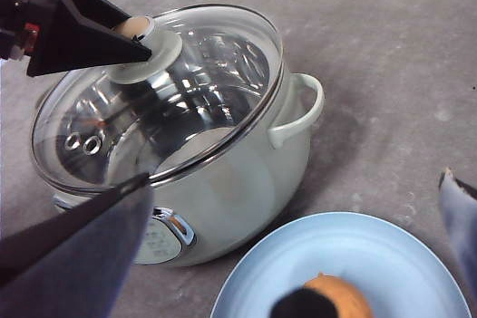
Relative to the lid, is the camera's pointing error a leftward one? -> no
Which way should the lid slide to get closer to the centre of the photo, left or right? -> right
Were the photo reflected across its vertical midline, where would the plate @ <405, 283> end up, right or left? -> left
